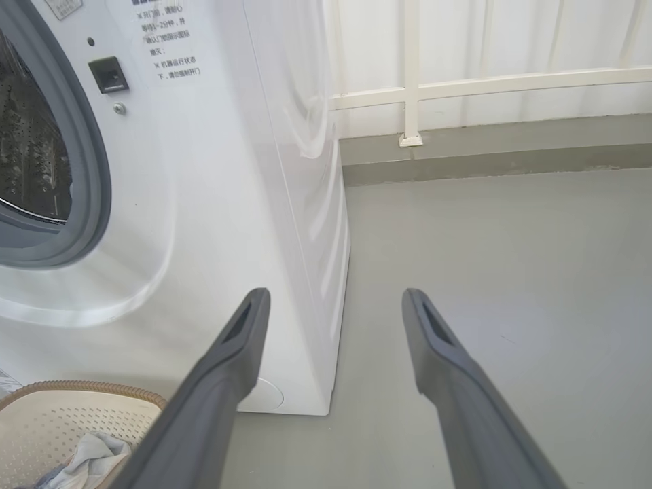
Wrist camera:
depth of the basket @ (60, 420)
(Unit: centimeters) From where the picture was taken, the basket @ (60, 420) is about 44.2 centimeters away.
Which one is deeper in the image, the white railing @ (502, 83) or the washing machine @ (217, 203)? Of the washing machine @ (217, 203) and the white railing @ (502, 83), the one with the larger depth is the white railing.
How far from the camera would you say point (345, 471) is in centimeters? The range from the camera to point (345, 471) is 40.9 centimeters.
